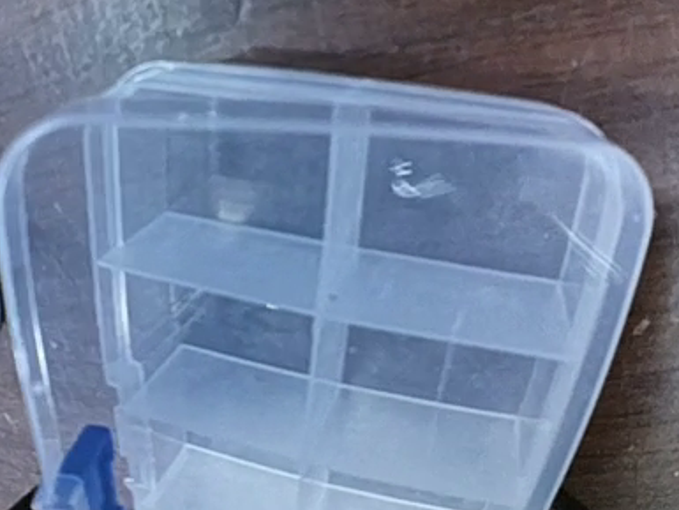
Judging from the image, how far is point (418, 279) from point (328, 64), in centimetres? Roughly is fine. Tell me briefly.
About 3 centimetres, straight-line.
Distance of point (286, 16) relative to point (656, 251), in centimetres? Roughly is fine. Tell me briefly.
It's about 6 centimetres.
Estimate depth: point (267, 323). Use centimetres. Roughly is fine. Tell me briefly.
Estimated at 9 centimetres.
